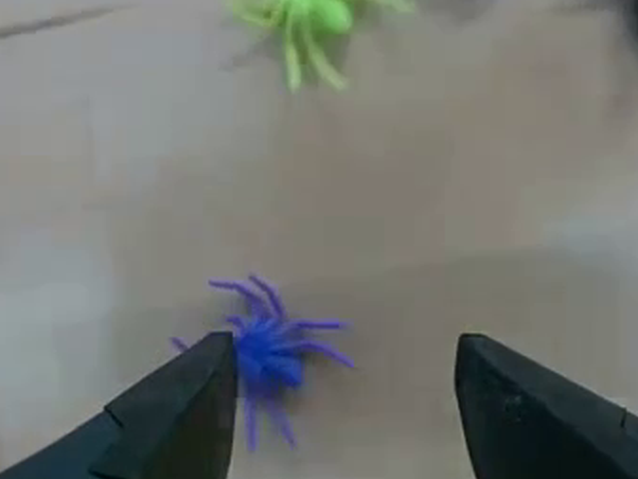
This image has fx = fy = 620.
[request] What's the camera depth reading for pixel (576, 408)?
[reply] 3.0 inches or so.
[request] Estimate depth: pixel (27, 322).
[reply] 4.9 inches.
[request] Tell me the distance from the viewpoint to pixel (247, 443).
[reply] Pixel (247, 443) sits about 4.9 inches away.
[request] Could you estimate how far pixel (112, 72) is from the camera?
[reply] Estimated at 4.7 inches.
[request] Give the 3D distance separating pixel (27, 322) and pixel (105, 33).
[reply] approx 2.4 inches
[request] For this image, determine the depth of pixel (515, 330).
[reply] About 4.7 inches from the camera.
